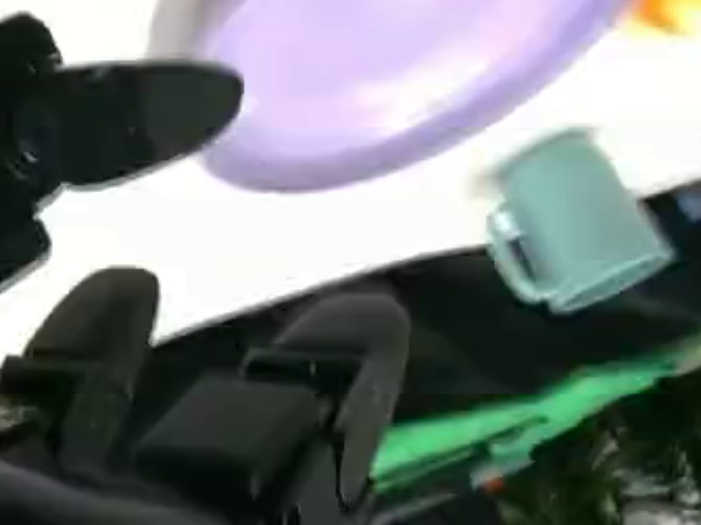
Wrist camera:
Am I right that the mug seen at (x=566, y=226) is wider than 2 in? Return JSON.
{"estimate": true}
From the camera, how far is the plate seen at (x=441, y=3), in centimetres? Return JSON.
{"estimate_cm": 33}
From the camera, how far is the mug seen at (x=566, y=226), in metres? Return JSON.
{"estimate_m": 0.51}
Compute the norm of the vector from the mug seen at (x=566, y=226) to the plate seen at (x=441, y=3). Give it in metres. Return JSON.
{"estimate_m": 0.23}
